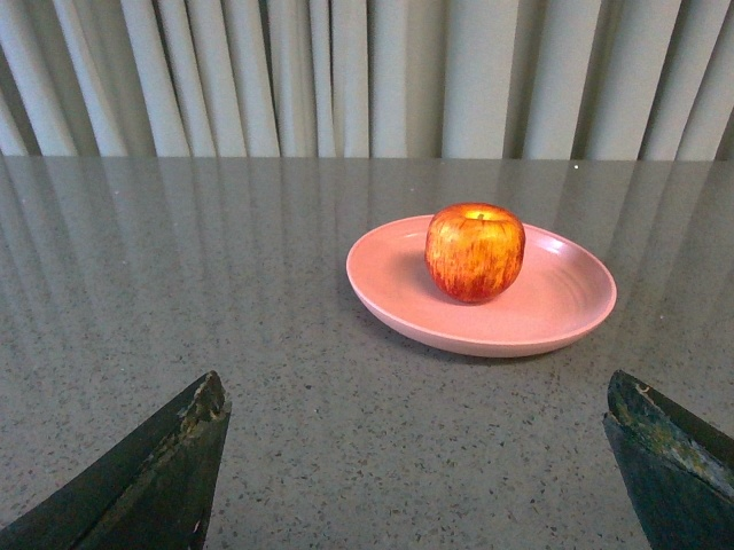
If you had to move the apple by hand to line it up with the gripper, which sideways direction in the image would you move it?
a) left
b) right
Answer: a
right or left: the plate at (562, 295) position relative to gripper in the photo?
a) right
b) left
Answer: a
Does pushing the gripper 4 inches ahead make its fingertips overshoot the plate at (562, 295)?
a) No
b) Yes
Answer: a
